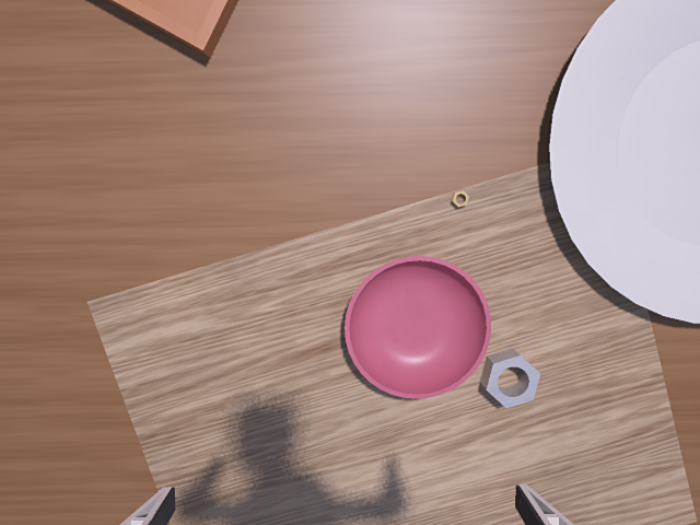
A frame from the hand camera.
Say the depth of the nut at (515, 391). [inches] Answer in a sentence. -> Relative to the camera, the nut at (515, 391) sits at a depth of 14.0 inches.
Please tell me the depth of the bowl at (418, 327) as seen from the camera. [inches] Answer in a sentence. -> From where the picture was taken, the bowl at (418, 327) is about 14.0 inches away.
Find out if the surface at (257, 158) is farther than 20 inches from the camera
Reply YES or NO. -> NO.
Camera-to-surface at (146, 450) range in inches? Answer in a sentence. -> Measured from the camera, the surface at (146, 450) is 14.6 inches away.
distance from camera to the surface at (62, 6) in inches? Answer in a sentence. -> The distance from the camera to the surface at (62, 6) is 13.1 inches.
